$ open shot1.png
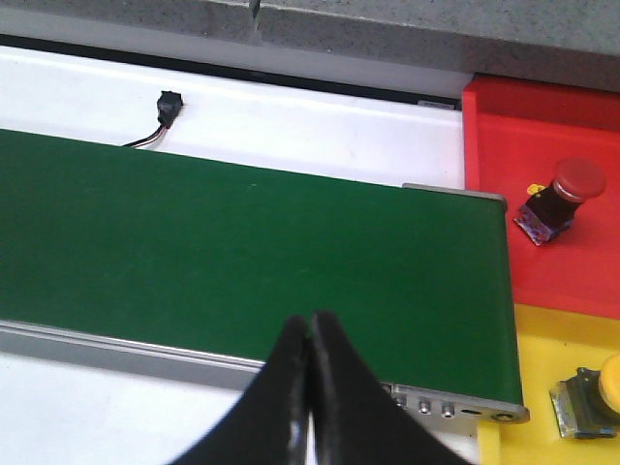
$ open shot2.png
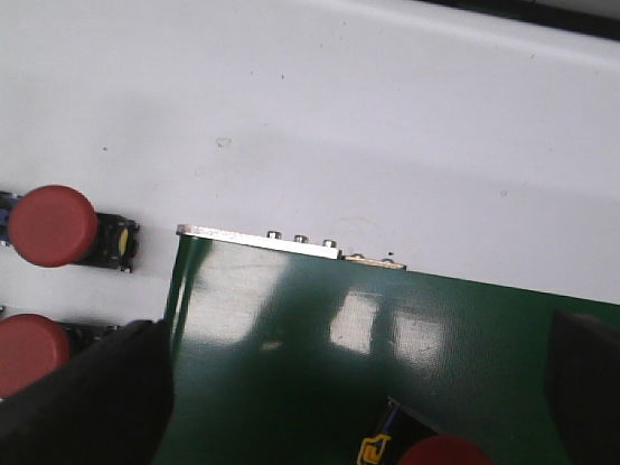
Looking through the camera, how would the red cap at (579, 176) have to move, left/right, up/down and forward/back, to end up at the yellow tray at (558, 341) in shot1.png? left by 1.2 centimeters; down by 12.6 centimeters; forward by 0.7 centimeters
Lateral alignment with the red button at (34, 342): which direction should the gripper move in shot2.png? left
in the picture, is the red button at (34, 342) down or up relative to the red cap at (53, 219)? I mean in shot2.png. down
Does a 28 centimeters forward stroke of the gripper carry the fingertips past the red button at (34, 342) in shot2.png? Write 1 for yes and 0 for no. 1
